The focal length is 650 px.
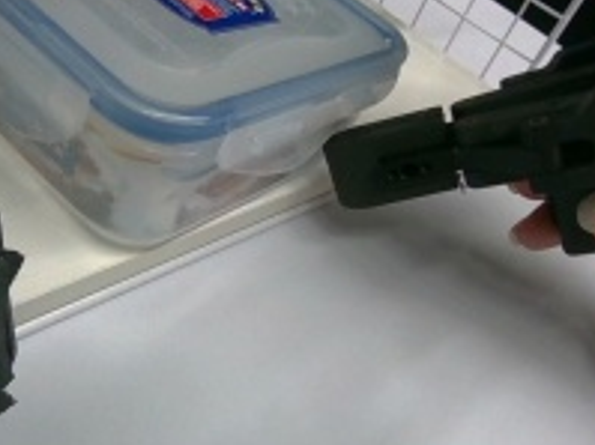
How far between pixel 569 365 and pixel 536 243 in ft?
0.148

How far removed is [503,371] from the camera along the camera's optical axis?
0.730 feet

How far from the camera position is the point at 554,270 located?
27.7 centimetres

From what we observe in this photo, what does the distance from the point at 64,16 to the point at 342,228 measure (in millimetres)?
126

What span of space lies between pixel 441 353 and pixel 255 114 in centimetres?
10.5

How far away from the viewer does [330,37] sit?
0.204m

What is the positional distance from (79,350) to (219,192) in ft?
0.192

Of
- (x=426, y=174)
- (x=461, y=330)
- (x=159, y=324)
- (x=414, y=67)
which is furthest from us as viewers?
(x=414, y=67)

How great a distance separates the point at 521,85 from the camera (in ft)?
0.687

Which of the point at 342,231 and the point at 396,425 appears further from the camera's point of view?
the point at 342,231

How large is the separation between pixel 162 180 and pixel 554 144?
10.7cm

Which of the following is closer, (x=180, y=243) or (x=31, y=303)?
(x=31, y=303)

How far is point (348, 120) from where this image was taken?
223 mm

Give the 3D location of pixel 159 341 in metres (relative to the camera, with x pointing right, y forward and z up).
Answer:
(-0.038, 0.179, -0.033)

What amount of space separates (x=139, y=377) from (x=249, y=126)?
7.2 centimetres

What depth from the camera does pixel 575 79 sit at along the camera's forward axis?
20.1 cm

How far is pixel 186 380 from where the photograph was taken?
17.4 centimetres

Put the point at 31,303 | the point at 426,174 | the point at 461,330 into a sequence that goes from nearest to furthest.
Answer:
the point at 31,303, the point at 426,174, the point at 461,330

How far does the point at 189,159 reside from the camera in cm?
15.8

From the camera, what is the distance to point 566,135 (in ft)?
0.590

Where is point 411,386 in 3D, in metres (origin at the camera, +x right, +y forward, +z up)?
(0.035, 0.202, -0.051)

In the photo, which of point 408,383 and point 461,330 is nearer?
point 408,383

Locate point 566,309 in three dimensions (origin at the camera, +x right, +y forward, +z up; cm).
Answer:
(10.6, 26.1, -3.4)
